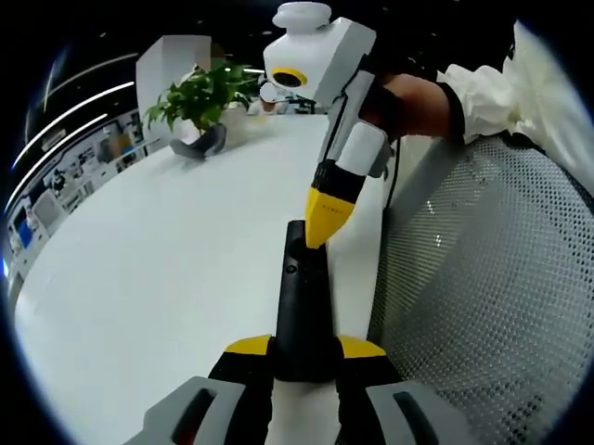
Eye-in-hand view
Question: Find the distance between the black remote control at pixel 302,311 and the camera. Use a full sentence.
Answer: The range from the camera to the black remote control at pixel 302,311 is 13 cm.

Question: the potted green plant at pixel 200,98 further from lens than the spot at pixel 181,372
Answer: Yes

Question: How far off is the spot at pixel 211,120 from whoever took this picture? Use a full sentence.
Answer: The camera sees the spot at pixel 211,120 at a depth of 46 cm.

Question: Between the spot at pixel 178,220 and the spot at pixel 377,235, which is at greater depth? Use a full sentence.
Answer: From the camera's viewpoint, the farther of the spot at pixel 178,220 and the spot at pixel 377,235 is the spot at pixel 178,220.

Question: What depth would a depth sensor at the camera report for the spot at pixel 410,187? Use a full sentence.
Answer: The z-distance from the camera to the spot at pixel 410,187 is 21 cm.

